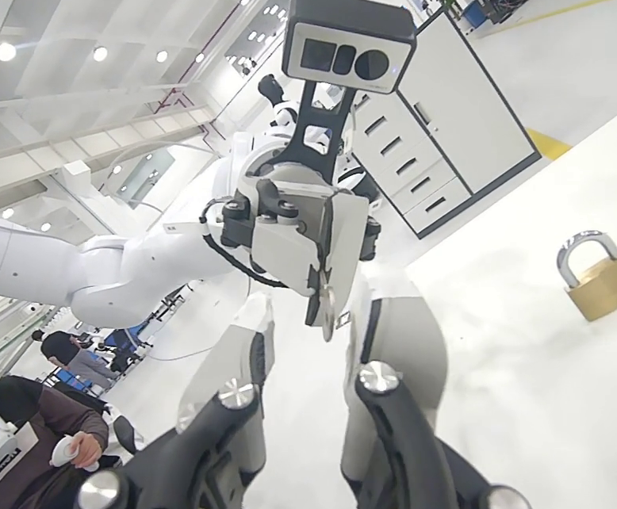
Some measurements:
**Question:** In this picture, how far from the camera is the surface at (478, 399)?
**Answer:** Roughly 29.7 centimeters.

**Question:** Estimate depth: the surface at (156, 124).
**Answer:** 582.1 centimeters or so.

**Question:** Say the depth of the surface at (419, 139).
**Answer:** The depth is 229.4 centimeters.

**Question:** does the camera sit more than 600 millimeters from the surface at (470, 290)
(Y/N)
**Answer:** N

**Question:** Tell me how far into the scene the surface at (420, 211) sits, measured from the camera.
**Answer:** Approximately 250.6 centimeters.

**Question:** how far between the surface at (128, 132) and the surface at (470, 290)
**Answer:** About 626.0 centimeters apart.

